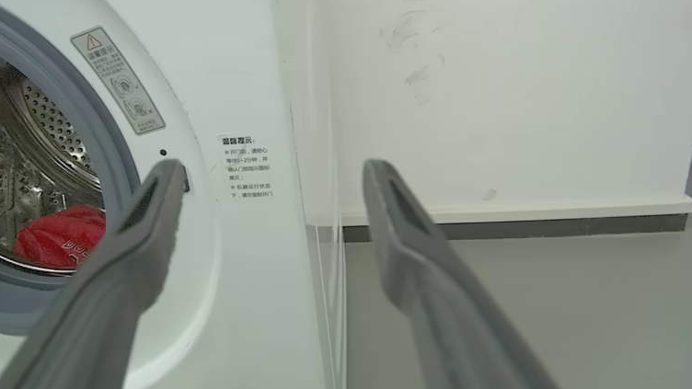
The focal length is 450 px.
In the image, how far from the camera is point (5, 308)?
419mm

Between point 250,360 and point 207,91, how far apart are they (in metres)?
0.241

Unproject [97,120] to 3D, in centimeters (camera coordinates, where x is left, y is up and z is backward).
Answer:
(18.2, 5.4, -30.4)

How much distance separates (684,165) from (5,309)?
1.141 metres

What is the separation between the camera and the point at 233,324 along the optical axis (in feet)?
1.230

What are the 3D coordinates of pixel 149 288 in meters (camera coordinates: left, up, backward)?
(0.037, -0.018, -0.083)

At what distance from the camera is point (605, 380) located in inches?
29.26

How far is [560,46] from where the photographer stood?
2.806 ft

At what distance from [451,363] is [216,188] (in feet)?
0.854

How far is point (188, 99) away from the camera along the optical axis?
27.8 cm

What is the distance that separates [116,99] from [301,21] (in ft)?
0.529

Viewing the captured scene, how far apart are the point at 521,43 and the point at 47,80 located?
2.612ft

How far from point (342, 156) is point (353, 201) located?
0.365 ft

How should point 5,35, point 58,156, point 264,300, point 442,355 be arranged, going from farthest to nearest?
point 58,156, point 264,300, point 5,35, point 442,355

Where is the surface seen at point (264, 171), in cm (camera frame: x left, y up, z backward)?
(5.5, 1.6, -30.4)

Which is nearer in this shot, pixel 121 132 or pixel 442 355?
pixel 442 355

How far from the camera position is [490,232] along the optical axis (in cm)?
105.1

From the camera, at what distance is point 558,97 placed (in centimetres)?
90.2

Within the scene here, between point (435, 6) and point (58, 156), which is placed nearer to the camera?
point (58, 156)

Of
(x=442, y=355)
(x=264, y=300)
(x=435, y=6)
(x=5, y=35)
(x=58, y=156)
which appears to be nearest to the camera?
(x=442, y=355)

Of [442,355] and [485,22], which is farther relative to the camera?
[485,22]

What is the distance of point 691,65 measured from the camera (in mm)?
877

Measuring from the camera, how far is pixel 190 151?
1.039ft
